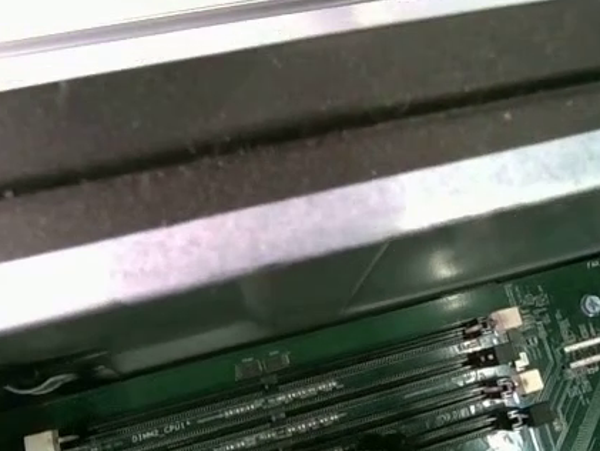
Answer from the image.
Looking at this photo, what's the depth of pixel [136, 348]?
6.4 in
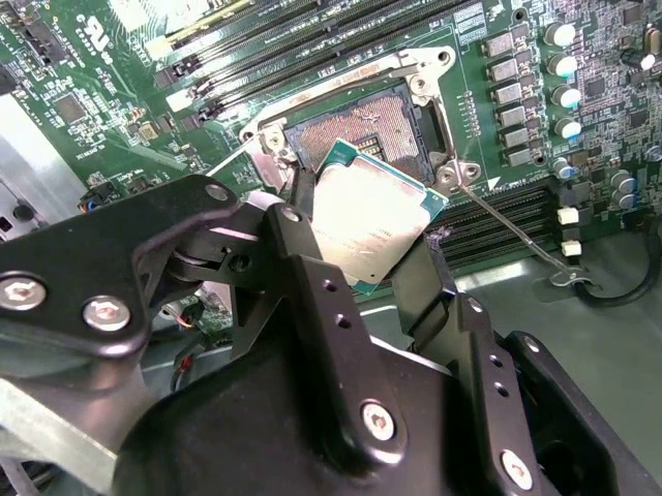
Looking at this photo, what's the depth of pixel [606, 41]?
6.5 in
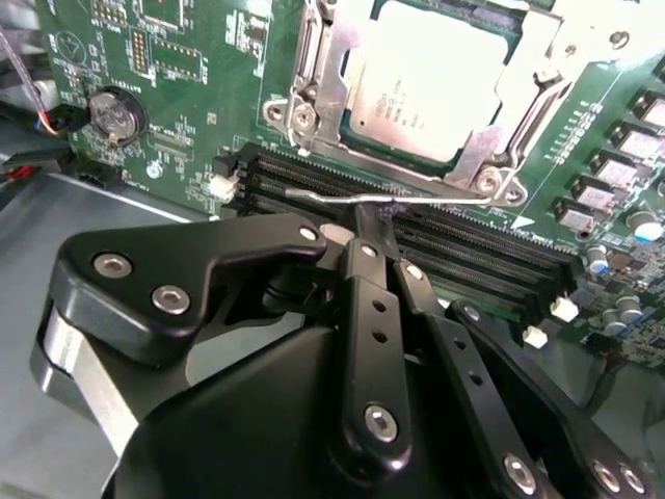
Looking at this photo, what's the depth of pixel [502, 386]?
3.9 in
